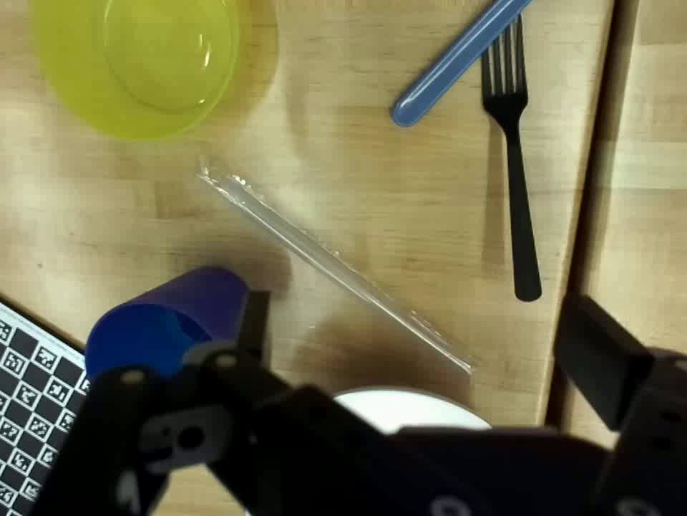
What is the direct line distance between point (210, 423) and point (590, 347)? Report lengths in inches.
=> Around 4.0 in.
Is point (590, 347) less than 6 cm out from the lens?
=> Nope
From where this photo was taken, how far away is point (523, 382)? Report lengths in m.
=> Approximately 0.359 m.
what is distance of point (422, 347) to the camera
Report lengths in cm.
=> Point (422, 347) sits about 36.0 cm away.
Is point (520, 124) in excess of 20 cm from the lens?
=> Yep
